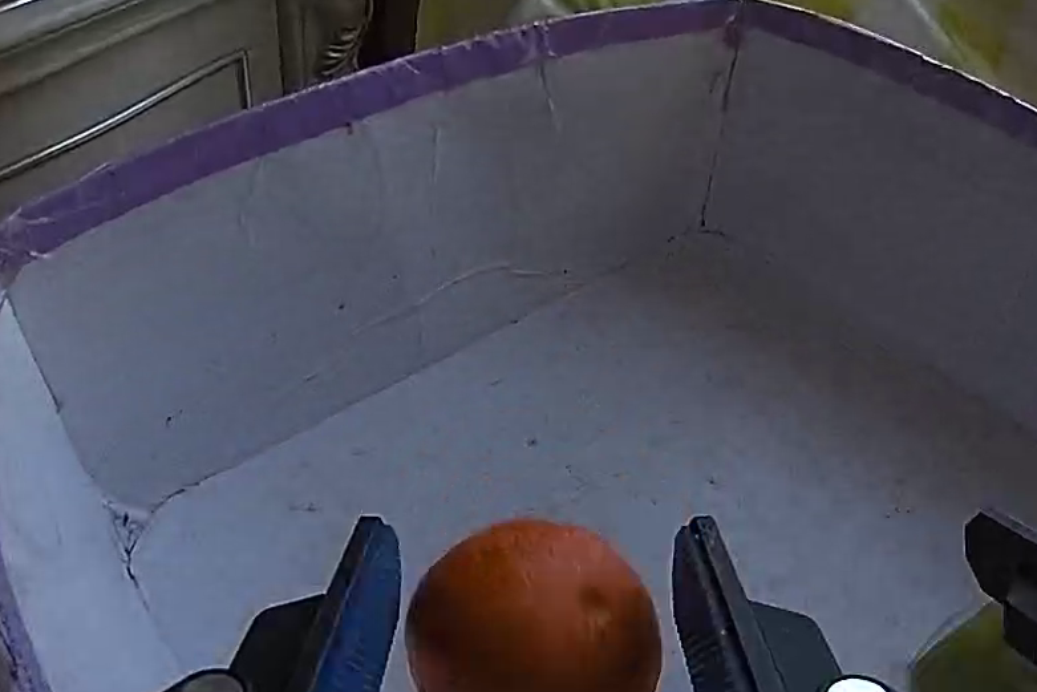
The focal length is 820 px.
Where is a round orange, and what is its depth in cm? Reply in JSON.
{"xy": [530, 626], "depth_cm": 9.3}
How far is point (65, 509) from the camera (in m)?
0.174
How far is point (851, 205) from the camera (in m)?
0.322
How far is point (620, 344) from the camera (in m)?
0.320
